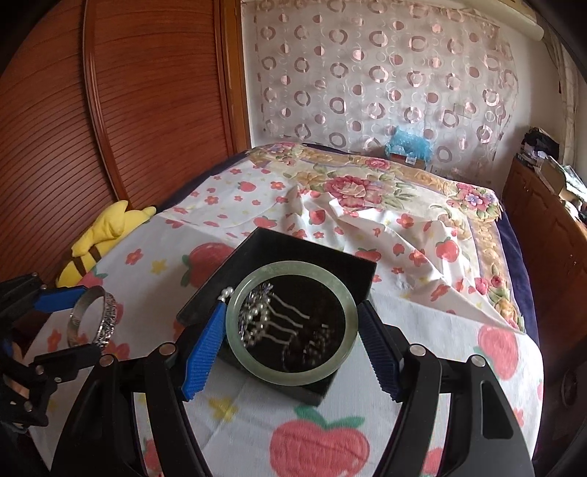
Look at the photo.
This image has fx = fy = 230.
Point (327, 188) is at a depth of 95.8 centimeters.
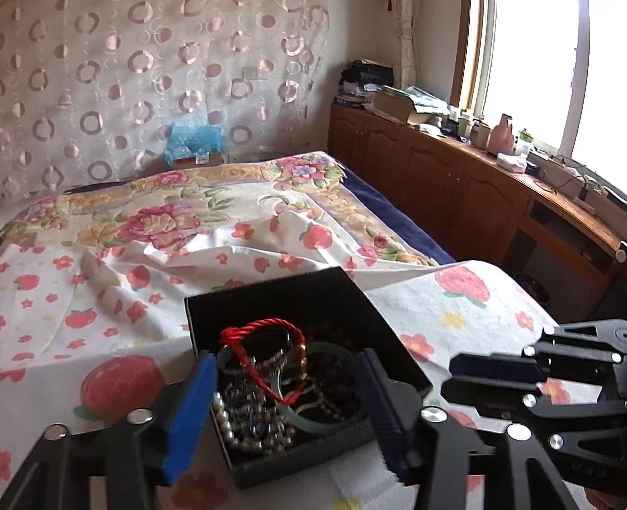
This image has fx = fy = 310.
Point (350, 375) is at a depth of 20.9 centimeters.
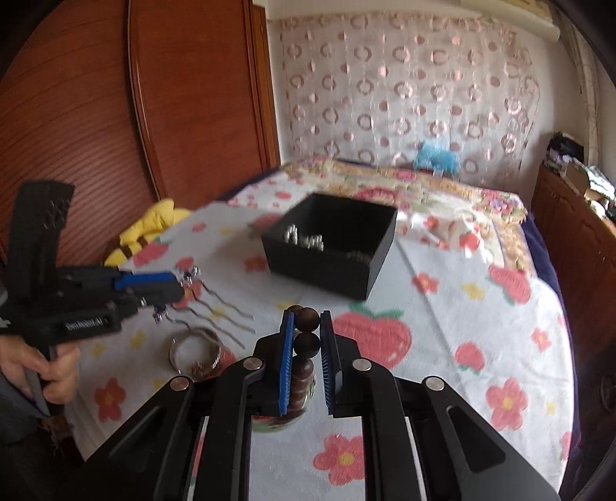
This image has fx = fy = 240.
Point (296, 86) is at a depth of 176.7 centimeters.
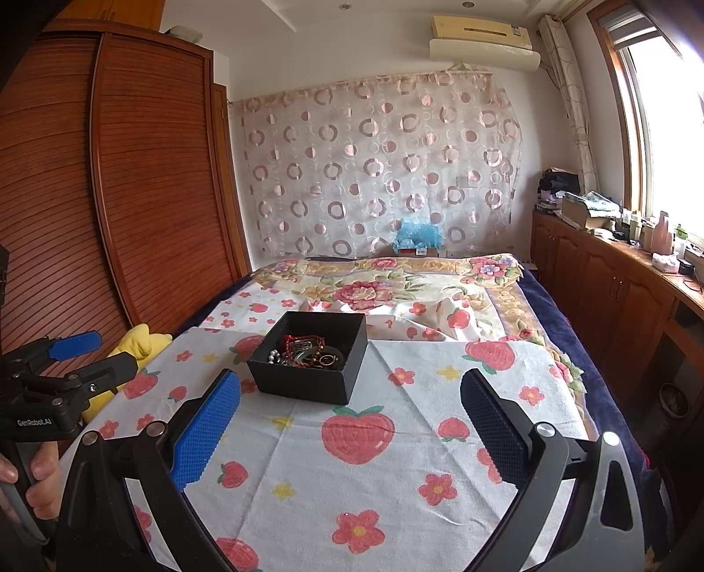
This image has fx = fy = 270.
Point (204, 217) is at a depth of 114.6 centimeters.
